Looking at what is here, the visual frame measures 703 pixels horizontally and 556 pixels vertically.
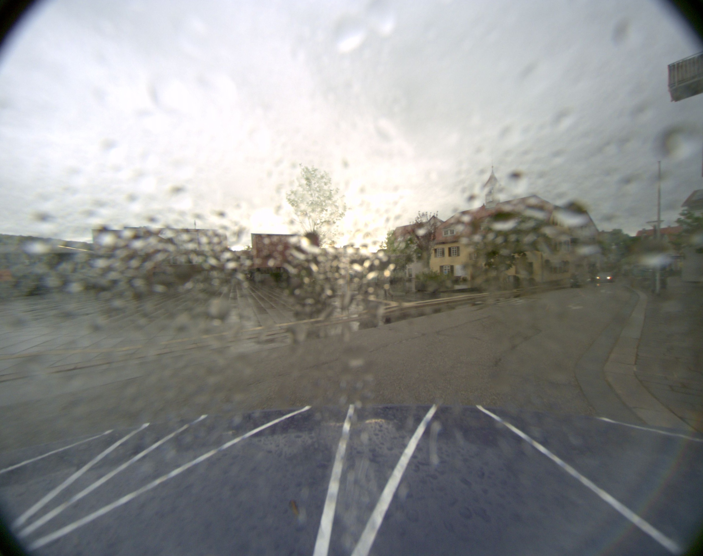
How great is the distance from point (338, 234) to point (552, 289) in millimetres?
26859

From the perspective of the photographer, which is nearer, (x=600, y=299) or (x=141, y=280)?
(x=600, y=299)

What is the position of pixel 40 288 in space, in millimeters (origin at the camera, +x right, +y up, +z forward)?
(-28083, -707, 22205)

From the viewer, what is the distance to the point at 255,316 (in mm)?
10477

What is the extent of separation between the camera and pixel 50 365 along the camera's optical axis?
5.07 meters

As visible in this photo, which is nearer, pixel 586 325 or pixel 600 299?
pixel 586 325

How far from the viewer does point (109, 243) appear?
1653 inches

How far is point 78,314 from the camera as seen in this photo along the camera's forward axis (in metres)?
11.0

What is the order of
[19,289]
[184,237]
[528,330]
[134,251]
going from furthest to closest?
[184,237] > [134,251] > [19,289] > [528,330]

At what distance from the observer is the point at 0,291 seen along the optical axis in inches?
724

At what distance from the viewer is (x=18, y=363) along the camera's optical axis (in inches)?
203

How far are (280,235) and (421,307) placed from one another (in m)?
44.0

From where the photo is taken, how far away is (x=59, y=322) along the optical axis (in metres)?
9.13

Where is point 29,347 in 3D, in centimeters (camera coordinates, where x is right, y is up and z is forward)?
(-813, -167, 620)

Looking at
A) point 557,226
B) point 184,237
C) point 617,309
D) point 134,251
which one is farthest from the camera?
point 184,237

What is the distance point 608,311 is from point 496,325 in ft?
22.1

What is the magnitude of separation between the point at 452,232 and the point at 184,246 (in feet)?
202

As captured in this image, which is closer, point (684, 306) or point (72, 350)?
point (72, 350)

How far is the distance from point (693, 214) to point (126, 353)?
52094 millimetres

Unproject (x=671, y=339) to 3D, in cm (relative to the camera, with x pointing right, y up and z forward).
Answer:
(793, -146, 613)

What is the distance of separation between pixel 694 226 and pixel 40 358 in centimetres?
4942

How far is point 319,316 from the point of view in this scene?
10217 millimetres

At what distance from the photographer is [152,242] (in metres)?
45.6
